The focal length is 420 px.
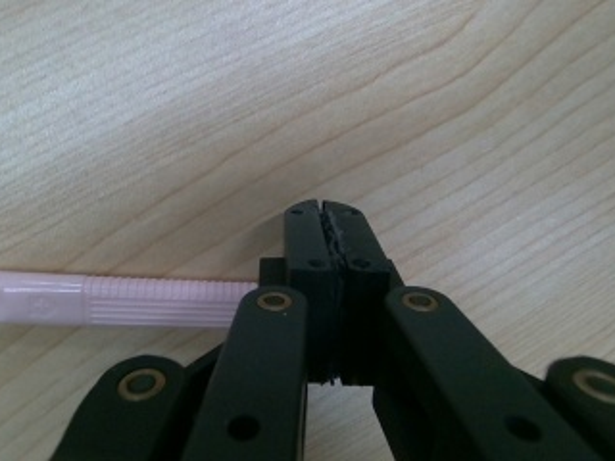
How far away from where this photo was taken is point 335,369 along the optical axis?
0.084 meters

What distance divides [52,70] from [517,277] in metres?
0.136

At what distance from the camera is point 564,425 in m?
0.050

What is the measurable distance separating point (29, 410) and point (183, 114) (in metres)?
0.086

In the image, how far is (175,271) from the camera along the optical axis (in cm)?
10.5

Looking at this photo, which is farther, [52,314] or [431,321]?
[52,314]

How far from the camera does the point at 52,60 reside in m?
0.089

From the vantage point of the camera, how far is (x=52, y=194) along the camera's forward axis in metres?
0.095

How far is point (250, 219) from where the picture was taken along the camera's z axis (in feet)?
0.351

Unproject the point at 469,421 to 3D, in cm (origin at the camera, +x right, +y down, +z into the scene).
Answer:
(1.9, 2.3, 5.0)

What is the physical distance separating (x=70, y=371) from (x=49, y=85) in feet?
0.233

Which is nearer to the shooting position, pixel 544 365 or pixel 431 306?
pixel 431 306

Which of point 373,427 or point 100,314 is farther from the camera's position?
point 373,427

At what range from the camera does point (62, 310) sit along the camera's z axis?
0.099m

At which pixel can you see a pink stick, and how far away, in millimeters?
[66, 300], 99 millimeters

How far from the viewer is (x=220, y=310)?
0.345 ft

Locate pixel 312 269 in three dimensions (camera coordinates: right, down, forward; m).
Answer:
(0.001, 0.007, 0.077)

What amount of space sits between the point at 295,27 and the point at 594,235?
0.357 ft
